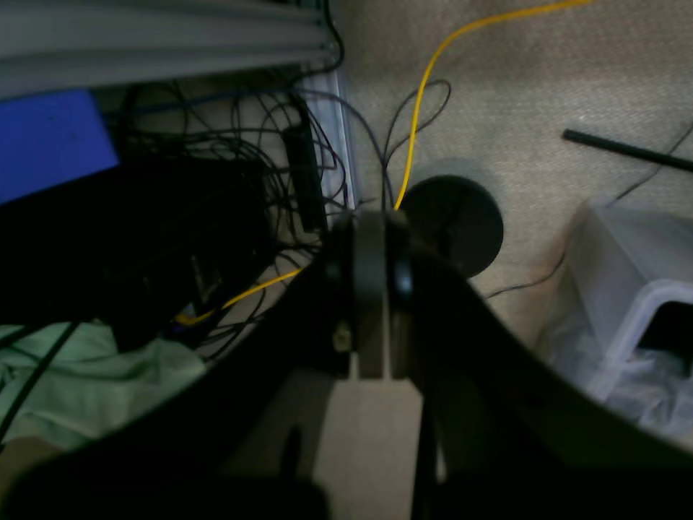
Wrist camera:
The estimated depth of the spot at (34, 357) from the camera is 42.2 centimeters.
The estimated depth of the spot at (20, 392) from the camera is 40.1 centimeters.
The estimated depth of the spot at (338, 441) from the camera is 111.5 centimeters.
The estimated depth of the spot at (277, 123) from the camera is 71.1 centimeters.
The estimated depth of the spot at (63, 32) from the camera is 22.3 centimeters.
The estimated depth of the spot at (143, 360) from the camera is 50.6 centimeters.
